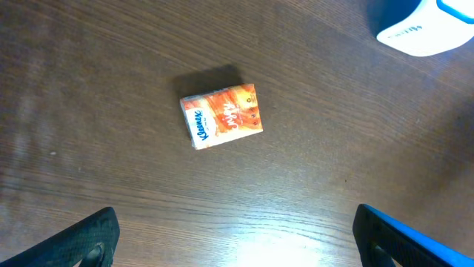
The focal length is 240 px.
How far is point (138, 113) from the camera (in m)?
0.25
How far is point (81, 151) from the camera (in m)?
0.24
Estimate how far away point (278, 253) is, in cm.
32.0
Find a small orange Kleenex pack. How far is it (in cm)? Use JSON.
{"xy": [221, 111], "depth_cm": 24.0}
